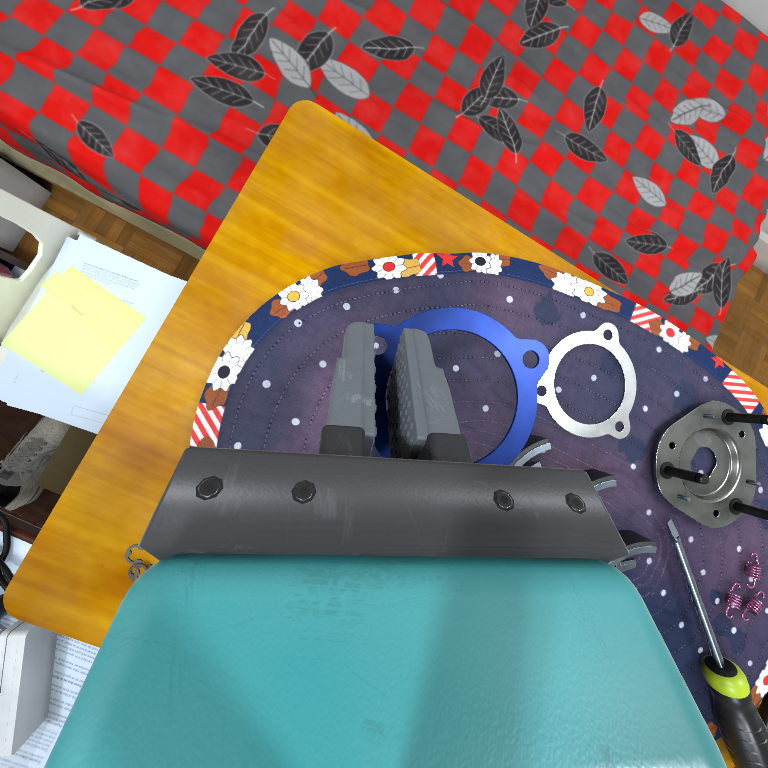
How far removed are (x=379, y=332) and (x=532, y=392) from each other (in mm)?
83

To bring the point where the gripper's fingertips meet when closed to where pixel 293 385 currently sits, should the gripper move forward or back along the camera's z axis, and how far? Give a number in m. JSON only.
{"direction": "forward", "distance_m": 0.083}

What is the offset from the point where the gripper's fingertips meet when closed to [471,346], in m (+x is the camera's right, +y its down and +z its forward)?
(0.070, -0.019, 0.105)

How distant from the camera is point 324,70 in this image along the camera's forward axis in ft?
1.765

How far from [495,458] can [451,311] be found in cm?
7.6

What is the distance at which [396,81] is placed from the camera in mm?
559

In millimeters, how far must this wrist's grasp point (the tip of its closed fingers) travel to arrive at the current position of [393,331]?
18

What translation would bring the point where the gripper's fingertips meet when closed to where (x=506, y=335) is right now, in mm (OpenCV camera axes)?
(62, -14, 18)

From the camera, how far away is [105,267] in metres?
0.526

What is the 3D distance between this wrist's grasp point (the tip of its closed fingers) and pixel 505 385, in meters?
0.147

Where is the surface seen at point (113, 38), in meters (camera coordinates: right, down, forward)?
(-0.441, -0.564, 0.487)

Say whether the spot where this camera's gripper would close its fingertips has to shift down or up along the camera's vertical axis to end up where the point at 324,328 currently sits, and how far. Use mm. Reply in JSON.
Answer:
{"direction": "up", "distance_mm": 30}

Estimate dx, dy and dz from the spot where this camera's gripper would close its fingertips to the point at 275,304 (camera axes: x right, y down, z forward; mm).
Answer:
(-76, -47, 83)

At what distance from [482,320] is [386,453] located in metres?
0.080

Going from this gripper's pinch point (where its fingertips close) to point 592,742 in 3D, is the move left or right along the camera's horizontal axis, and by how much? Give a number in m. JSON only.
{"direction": "right", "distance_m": 0.031}

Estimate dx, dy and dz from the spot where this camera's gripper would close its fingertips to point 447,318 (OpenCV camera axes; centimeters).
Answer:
(3.2, -2.1, 1.3)

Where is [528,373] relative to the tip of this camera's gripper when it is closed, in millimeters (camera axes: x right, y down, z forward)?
(74, 5, 19)

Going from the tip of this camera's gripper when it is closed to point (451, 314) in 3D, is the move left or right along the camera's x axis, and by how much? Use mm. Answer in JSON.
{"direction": "right", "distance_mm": 34}

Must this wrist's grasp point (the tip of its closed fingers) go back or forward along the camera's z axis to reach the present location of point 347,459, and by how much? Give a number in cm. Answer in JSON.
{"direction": "back", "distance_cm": 6.4}

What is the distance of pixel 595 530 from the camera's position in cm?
6.5
